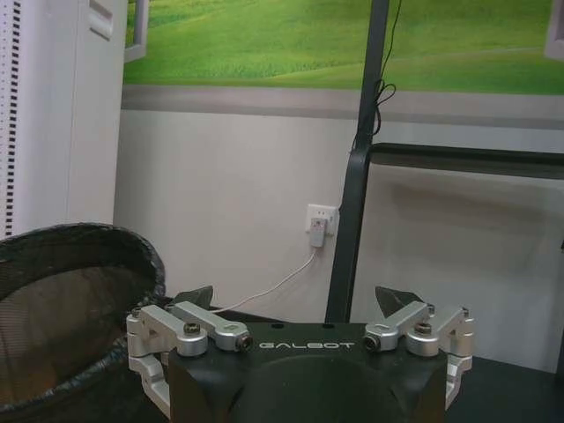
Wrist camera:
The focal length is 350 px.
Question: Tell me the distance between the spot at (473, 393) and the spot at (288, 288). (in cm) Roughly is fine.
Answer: Approximately 54 cm.

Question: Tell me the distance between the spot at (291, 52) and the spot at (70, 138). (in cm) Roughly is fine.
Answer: Approximately 65 cm.

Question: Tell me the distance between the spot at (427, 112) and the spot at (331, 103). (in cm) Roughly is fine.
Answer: Approximately 27 cm.

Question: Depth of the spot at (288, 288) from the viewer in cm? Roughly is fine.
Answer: Approximately 107 cm.

